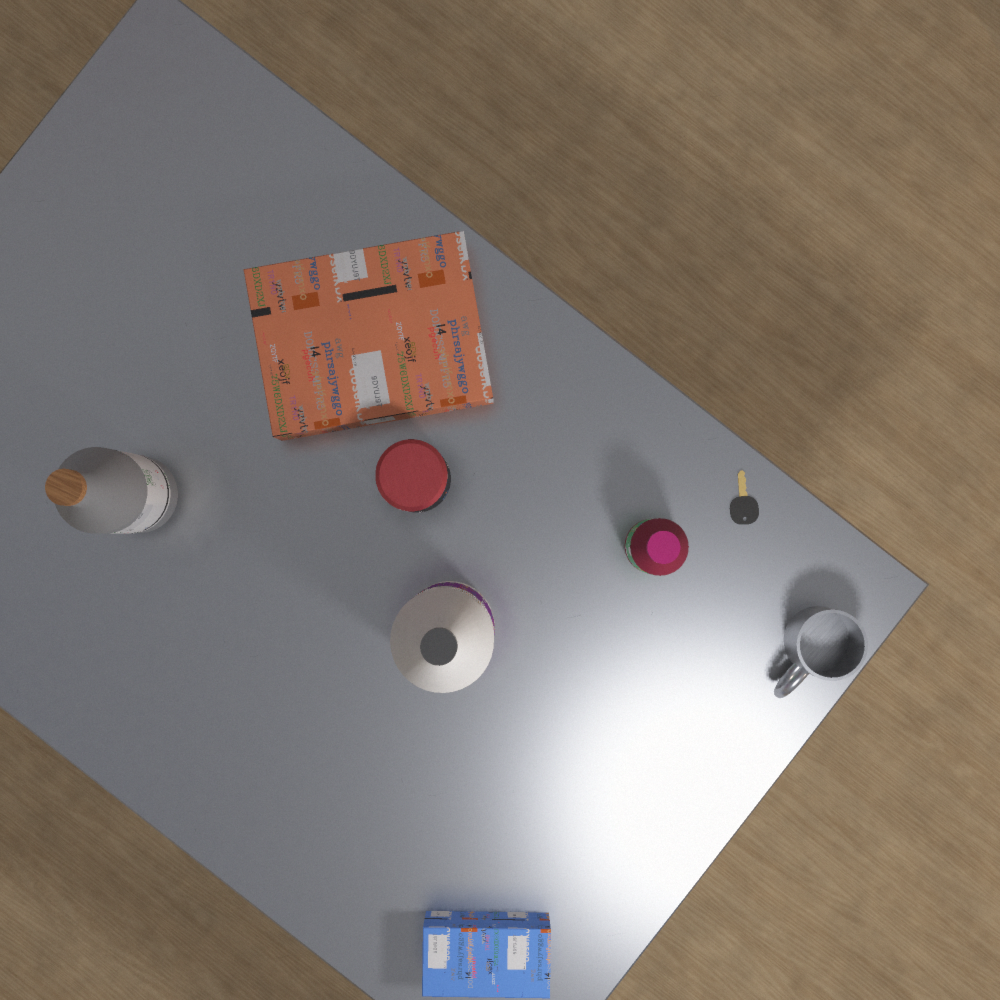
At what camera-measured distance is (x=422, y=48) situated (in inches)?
96.35

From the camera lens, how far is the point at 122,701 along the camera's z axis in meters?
1.73

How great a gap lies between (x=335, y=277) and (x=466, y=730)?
45.6 cm

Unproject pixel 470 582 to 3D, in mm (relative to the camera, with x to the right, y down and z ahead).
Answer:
(-29, 81, 1736)

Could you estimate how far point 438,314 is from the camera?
1667 millimetres

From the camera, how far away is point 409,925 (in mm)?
1730

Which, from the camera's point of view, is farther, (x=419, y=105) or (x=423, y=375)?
(x=419, y=105)

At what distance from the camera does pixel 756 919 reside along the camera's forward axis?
2428 mm

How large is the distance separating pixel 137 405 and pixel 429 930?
0.58 metres

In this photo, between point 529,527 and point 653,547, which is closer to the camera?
point 653,547

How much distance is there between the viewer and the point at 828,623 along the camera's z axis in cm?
173.1

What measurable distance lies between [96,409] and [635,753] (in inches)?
24.64

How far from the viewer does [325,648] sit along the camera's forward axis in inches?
68.30

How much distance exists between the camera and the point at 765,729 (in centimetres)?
173.3

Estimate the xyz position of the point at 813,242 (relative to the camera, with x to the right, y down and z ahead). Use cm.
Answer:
(43.2, -35.5, 244.3)

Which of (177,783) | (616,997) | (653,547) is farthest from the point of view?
(616,997)

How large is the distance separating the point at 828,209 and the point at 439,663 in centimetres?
125.4
